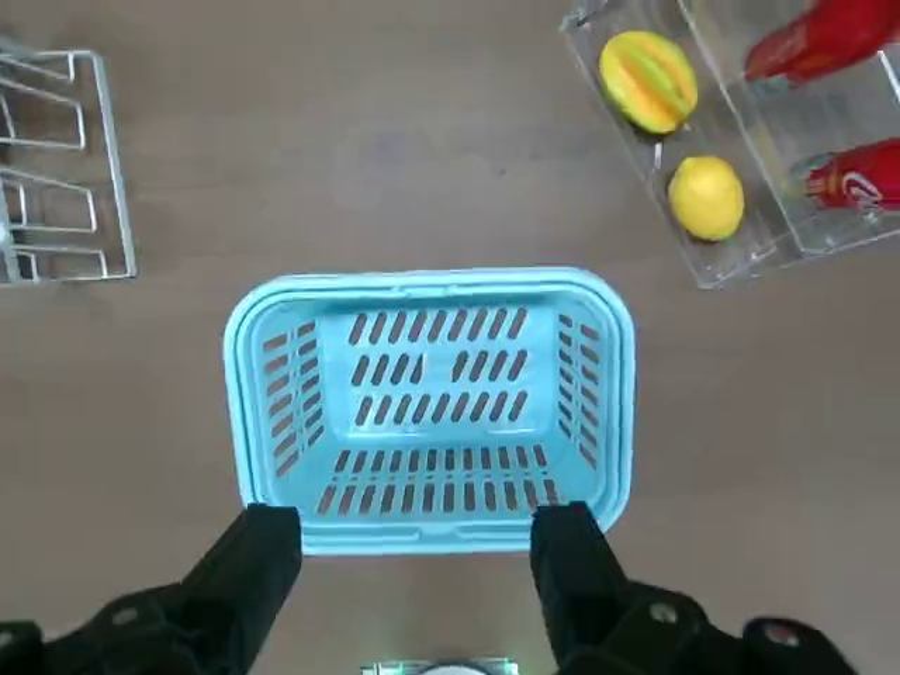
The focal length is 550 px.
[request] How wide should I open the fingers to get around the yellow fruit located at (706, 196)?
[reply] 7.1 cm wide.
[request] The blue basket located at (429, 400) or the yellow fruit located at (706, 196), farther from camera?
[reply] The blue basket, by depth.
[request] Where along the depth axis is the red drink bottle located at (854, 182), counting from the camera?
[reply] 40.5 cm or so.
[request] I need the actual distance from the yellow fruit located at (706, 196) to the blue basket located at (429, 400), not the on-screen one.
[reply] About 35.1 cm, straight-line.
